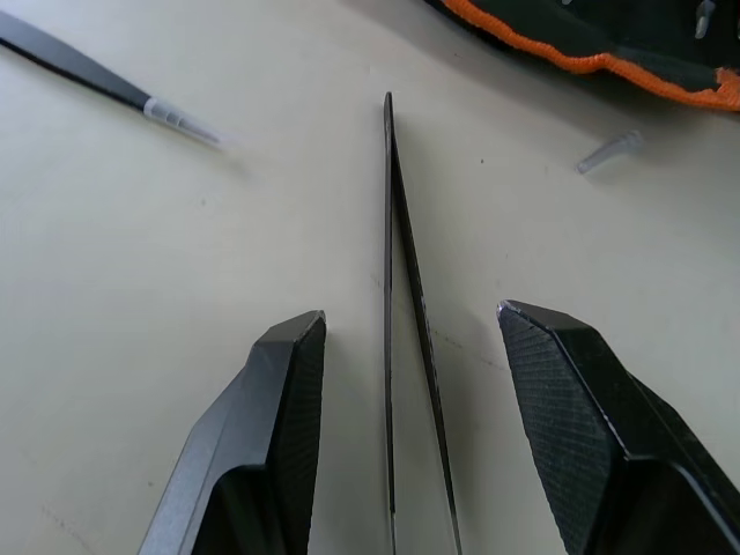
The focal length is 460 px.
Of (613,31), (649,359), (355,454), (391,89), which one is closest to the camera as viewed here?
(355,454)

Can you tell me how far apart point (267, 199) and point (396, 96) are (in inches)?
2.12

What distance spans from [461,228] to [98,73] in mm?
106

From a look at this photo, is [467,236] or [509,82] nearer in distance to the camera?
[467,236]

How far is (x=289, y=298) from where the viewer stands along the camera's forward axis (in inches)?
4.16

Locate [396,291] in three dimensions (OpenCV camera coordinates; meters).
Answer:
(0.006, 0.004, 0.111)

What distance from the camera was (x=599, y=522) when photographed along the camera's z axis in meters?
0.061

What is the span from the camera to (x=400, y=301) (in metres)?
0.110

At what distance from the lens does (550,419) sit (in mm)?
74

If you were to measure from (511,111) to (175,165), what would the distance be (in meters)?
0.102

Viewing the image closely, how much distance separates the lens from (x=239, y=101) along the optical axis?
0.416ft

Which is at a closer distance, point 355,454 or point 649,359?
point 355,454

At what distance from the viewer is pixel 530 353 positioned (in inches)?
3.26

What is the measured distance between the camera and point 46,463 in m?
0.085

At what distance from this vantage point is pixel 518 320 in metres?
0.087

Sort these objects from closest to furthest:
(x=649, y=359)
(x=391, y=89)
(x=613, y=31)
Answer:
(x=649, y=359)
(x=391, y=89)
(x=613, y=31)

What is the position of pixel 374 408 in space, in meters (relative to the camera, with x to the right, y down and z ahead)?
(0.001, 0.028, 0.098)

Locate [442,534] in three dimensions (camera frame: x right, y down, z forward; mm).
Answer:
(14, 50, 88)

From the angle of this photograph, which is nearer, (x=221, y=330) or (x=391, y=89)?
(x=221, y=330)

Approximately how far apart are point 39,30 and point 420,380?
0.138 meters

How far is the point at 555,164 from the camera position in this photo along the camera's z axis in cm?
13.9

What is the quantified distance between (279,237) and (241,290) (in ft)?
0.054
